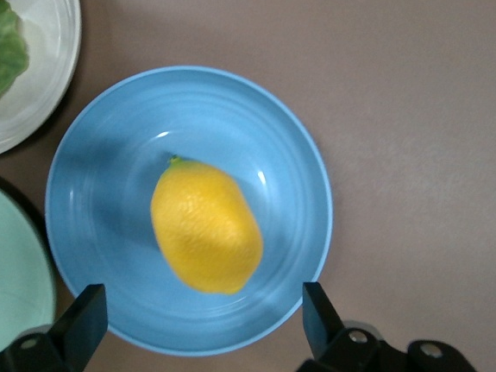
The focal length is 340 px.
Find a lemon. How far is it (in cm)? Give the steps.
Location: (206, 230)
Edge pixels: (160, 247), (247, 203)
Apparent size = sqrt((247 - 160)**2 + (247 - 203)**2) = 97 px
Physical size ~ 5.6 cm
Distance from the camera = focal length * physical size / apparent size = 340 * 5.6 / 97 = 19.6 cm
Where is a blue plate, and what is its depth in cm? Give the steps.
Location: (206, 115)
Edge pixels: (85, 108), (294, 312)
Apparent size = sqrt((294 - 85)**2 + (312 - 108)**2) = 292 px
Physical size ~ 19.5 cm
Distance from the camera = focal length * physical size / apparent size = 340 * 19.5 / 292 = 22.7 cm
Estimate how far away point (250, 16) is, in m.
0.236
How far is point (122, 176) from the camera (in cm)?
23.9
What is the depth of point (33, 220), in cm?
25.8
